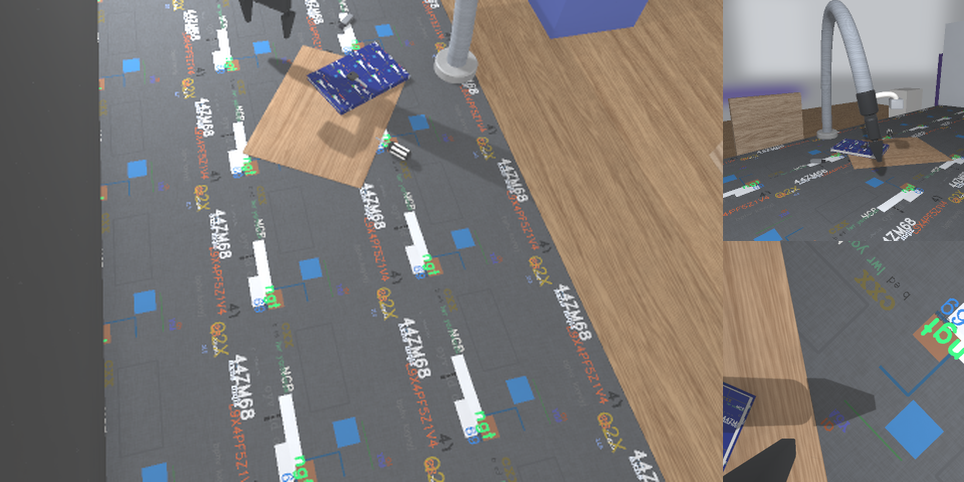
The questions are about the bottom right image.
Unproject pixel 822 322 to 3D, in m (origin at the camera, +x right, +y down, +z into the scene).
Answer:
(-0.018, -0.033, 0.185)

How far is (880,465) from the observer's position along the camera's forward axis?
17.5 cm

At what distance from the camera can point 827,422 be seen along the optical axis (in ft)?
0.598

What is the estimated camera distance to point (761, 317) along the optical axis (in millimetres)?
192

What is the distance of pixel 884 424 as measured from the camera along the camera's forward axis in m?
0.175

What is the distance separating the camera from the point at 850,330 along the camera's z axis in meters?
0.182

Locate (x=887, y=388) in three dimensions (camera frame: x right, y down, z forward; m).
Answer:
(0.037, 0.023, 0.176)

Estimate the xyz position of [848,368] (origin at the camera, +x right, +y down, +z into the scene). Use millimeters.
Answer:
(5, 6, 181)

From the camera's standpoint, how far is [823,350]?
185 mm

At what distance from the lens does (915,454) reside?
171 millimetres

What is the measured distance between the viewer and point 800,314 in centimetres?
18.8

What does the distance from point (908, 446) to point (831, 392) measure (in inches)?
3.12

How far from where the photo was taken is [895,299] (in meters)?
0.177

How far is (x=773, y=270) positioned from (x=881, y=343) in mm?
112
